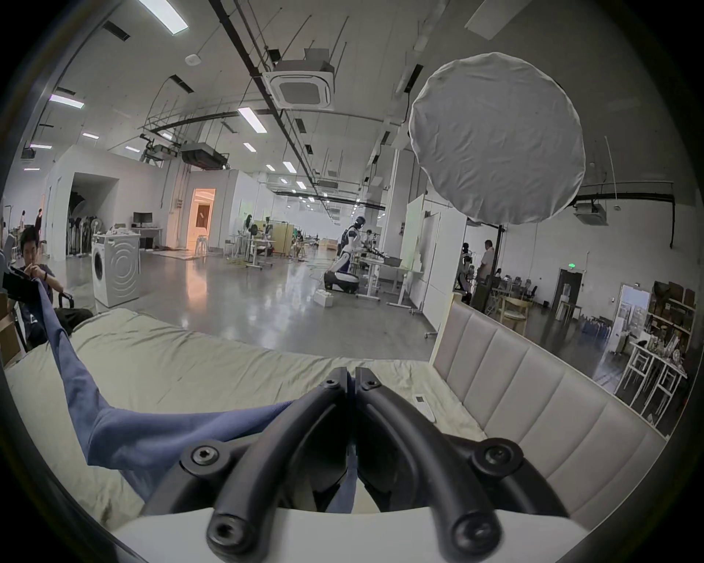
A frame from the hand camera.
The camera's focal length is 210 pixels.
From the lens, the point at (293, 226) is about 683 cm away.
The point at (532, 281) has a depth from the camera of 575 cm.
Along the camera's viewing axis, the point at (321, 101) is 250 cm out.
